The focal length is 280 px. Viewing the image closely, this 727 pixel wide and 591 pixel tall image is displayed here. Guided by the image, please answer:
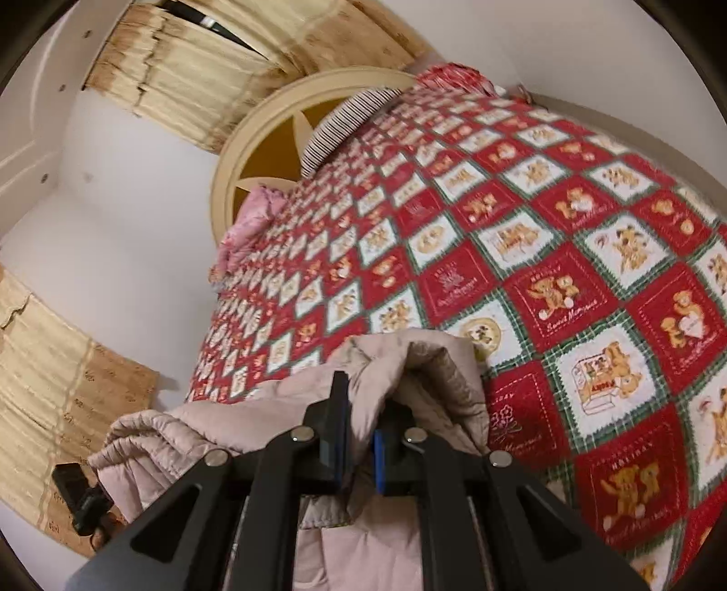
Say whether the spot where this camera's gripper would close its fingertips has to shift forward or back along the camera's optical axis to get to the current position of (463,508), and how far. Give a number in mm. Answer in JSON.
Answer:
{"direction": "back", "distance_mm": 81}

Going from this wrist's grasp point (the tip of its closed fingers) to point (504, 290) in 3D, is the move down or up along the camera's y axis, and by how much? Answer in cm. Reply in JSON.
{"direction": "up", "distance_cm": 5.6}

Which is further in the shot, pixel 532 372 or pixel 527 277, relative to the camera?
pixel 527 277

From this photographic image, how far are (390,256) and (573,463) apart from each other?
1.196 feet

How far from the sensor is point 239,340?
76.5cm

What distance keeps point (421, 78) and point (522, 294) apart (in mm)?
1482

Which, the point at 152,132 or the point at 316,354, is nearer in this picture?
the point at 316,354

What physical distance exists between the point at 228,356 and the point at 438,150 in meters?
0.78

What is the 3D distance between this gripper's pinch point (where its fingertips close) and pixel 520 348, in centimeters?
15.7

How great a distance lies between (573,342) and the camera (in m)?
0.17

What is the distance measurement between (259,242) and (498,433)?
141.9 centimetres

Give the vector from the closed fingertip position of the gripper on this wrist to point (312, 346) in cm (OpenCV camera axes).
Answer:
(-7.2, 2.2, 32.2)

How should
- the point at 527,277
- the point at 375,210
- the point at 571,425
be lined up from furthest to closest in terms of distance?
the point at 375,210, the point at 527,277, the point at 571,425

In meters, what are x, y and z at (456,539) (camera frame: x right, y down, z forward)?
(0.021, 0.047, 0.040)

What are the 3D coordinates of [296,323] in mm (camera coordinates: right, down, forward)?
(-115, 26, 539)

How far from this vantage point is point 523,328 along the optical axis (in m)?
0.21

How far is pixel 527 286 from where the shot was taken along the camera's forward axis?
22.7 cm

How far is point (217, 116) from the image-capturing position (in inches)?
49.81

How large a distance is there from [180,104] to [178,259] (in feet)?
4.16

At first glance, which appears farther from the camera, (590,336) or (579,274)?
(579,274)

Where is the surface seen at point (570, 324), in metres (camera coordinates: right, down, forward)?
(0.174, 0.011, 0.179)

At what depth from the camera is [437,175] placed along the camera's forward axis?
44.6 cm

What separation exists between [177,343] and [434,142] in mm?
2139

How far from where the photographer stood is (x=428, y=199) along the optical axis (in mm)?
427

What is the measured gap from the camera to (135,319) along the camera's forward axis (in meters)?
1.62

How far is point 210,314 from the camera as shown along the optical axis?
2208 mm

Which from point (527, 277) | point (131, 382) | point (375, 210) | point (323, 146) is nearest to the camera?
point (527, 277)
